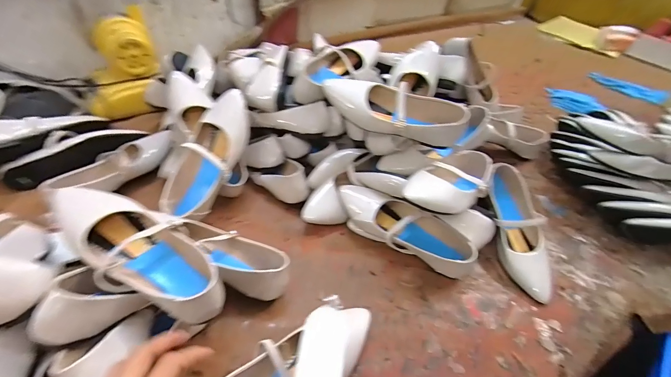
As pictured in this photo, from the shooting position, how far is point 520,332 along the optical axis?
1.599 feet

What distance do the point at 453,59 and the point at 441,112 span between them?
0.23 m

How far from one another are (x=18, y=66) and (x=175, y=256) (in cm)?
81.9

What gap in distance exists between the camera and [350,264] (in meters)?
0.54

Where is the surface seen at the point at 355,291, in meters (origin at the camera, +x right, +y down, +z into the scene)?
(0.033, 0.174, 0.512)

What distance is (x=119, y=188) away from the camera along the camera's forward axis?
61.1 centimetres

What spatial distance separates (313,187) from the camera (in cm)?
60.9

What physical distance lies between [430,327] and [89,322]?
17.92 inches

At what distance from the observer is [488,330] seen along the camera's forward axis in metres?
0.49

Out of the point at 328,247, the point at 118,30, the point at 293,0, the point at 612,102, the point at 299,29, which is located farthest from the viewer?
the point at 612,102

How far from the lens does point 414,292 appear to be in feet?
1.72

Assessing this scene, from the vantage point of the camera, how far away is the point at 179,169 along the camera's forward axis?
0.53 meters

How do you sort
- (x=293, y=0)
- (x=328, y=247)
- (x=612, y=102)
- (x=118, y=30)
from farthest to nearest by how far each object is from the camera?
(x=612, y=102) > (x=293, y=0) > (x=118, y=30) > (x=328, y=247)

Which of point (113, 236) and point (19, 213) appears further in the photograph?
point (19, 213)

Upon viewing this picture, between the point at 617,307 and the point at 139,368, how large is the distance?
2.285 ft

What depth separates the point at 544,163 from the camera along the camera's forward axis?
0.78m

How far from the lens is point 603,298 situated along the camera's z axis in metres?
0.54

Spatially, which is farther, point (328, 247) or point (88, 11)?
point (88, 11)

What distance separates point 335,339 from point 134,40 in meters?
0.83

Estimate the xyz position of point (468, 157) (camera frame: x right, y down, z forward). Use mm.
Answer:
(251, -59, 575)

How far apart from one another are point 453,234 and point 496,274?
125mm

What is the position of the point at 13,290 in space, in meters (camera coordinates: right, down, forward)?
(-0.358, 0.114, 0.340)

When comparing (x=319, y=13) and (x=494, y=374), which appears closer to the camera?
(x=494, y=374)
